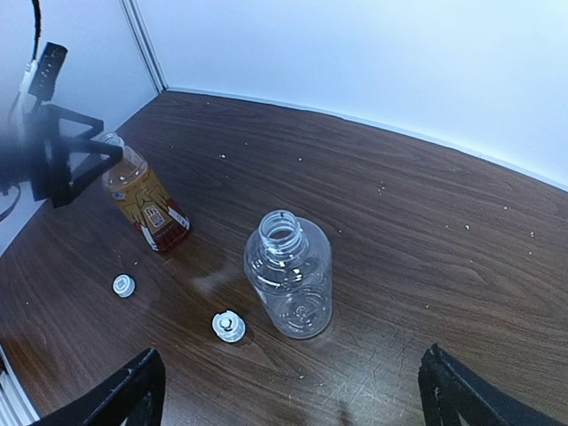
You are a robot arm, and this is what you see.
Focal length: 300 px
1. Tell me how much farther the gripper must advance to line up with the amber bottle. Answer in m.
0.251
